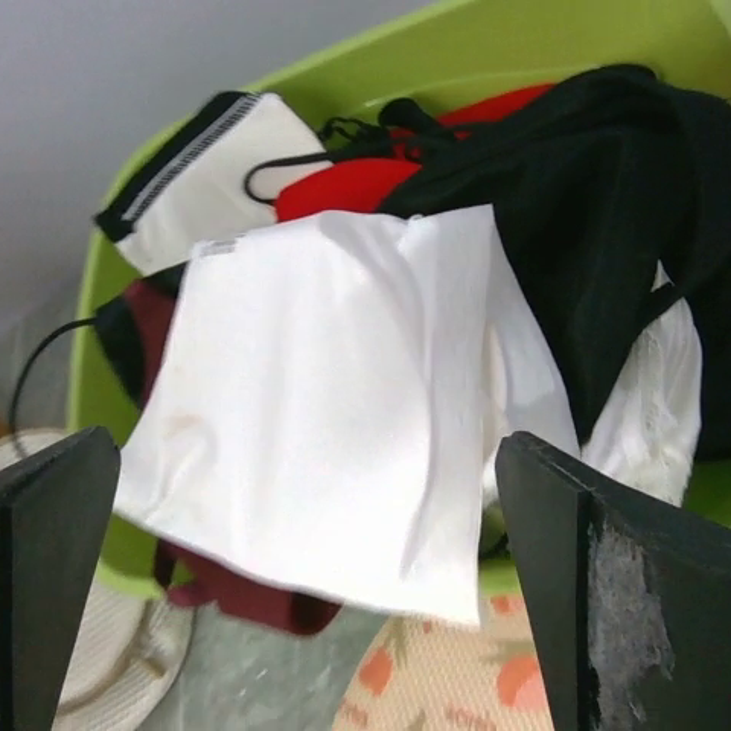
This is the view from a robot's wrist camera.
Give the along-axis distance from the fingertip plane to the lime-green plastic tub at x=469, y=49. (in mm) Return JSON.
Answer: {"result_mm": 265}
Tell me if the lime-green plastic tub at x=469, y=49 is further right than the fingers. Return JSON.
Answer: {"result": true}
